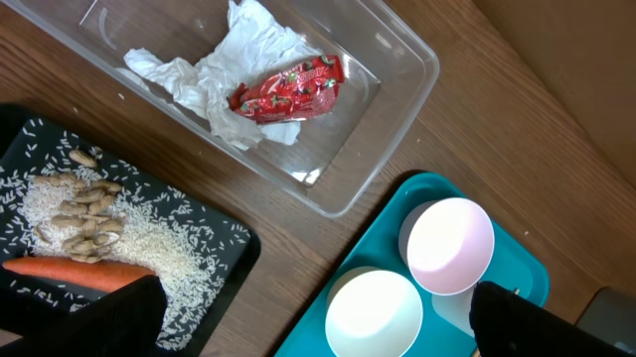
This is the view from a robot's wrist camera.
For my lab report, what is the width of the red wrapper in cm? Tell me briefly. 4.7 cm
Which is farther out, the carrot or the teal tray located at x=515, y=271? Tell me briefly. It would be the teal tray.
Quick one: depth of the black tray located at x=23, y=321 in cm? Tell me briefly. About 32.0 cm from the camera.
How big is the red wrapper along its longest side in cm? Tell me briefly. Somewhere around 11.2 cm.
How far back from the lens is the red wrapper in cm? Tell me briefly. That's 31.0 cm.
